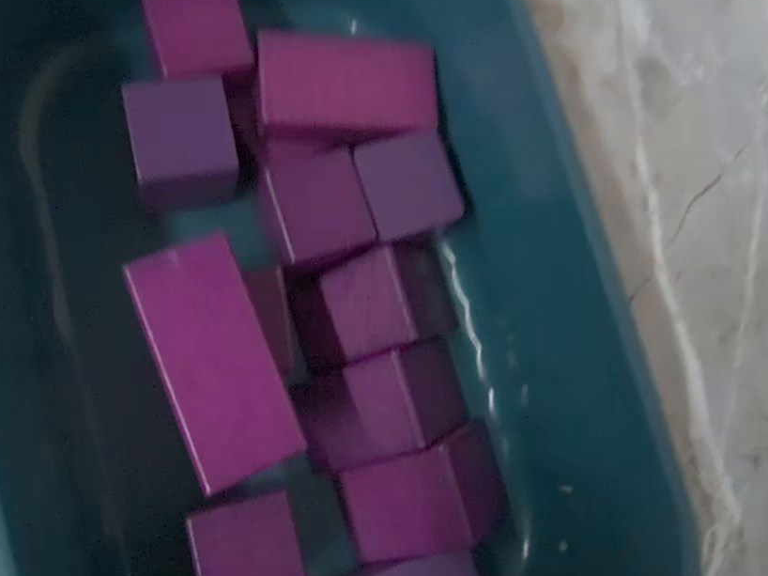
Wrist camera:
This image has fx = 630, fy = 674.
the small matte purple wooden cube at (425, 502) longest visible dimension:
54mm.
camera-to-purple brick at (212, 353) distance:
167mm.
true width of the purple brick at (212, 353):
29mm.
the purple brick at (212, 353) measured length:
59mm.
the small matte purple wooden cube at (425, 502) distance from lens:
198mm.
